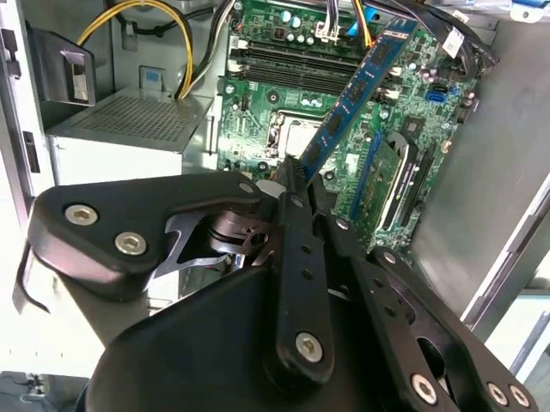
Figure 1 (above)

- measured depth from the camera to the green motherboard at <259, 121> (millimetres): 346
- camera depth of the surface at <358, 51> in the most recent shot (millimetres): 311
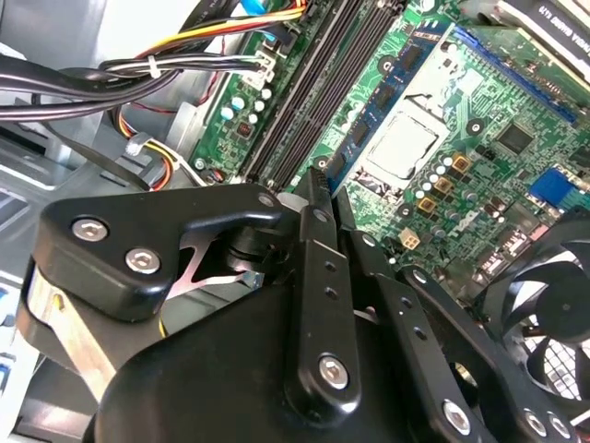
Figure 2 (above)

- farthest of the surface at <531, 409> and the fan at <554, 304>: fan at <554, 304>
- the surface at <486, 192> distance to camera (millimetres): 269
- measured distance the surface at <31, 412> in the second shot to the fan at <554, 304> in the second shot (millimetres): 279
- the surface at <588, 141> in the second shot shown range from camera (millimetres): 249
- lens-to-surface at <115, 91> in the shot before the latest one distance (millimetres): 338
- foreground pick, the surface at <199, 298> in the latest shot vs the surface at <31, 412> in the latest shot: surface at <31, 412> in the latest shot
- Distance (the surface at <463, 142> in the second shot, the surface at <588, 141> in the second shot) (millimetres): 87
